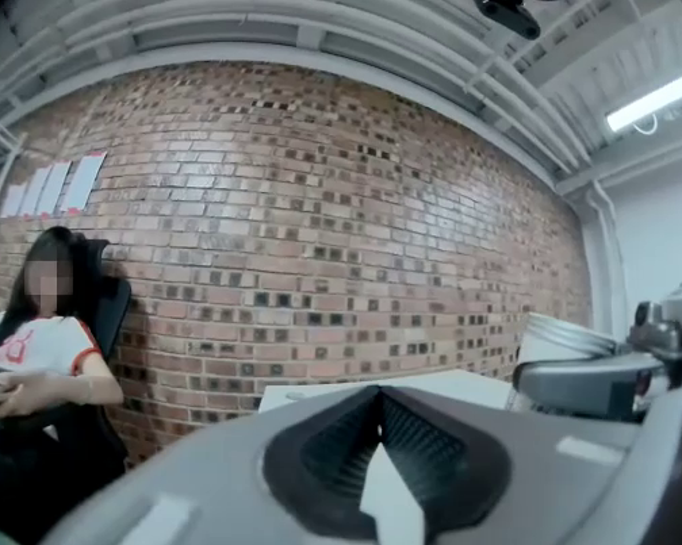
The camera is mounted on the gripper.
Which has the larger depth value, the brick wall @ (333, 212) or pixel (491, 138)?
Pixel (491, 138)
How much distance separates the camera from pixel (347, 348)?
66.6 cm
Need to know the nearer one: pixel (279, 387) or pixel (513, 242).
Pixel (279, 387)
is pixel (184, 254) nearer to camera compared to pixel (395, 244)
Yes
